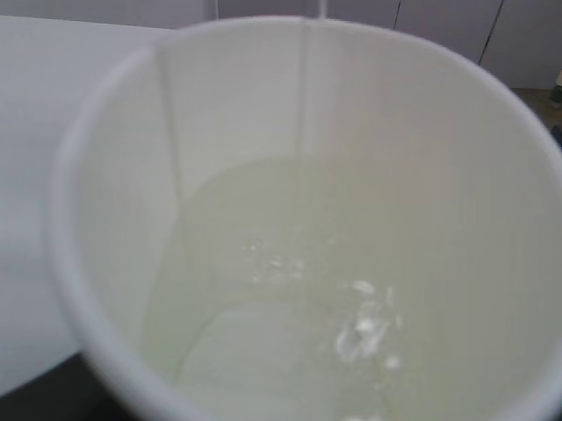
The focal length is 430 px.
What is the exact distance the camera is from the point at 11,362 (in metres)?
0.195

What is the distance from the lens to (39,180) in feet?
0.952

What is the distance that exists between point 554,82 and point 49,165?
199.7 centimetres

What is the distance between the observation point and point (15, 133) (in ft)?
1.074

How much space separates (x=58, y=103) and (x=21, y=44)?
134 millimetres

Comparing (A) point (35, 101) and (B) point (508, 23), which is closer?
(A) point (35, 101)

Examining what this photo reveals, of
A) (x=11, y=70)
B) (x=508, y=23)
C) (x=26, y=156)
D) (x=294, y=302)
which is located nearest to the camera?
(x=294, y=302)

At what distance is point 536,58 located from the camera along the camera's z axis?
169.6 cm

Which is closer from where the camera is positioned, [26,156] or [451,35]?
[26,156]

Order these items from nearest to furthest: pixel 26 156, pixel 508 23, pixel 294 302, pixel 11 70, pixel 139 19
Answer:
pixel 294 302
pixel 26 156
pixel 11 70
pixel 139 19
pixel 508 23

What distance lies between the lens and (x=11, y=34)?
1.500 feet

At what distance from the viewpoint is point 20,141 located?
1.051 feet

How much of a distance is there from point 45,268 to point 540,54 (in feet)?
6.326

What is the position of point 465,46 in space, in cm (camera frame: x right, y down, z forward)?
(69.5, -56.3, 163.9)

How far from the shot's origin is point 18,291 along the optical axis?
22.4cm

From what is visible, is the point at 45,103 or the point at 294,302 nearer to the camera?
the point at 294,302

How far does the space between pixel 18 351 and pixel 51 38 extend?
0.372m

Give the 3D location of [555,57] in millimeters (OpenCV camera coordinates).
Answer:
(1067, -541, 1695)

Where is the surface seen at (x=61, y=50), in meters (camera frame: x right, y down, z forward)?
(-0.221, -0.147, 0.437)

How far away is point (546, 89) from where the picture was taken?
1.790 m

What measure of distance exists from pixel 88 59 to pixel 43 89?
6.6 centimetres

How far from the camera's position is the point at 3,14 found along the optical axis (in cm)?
52.2

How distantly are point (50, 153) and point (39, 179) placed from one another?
0.031m
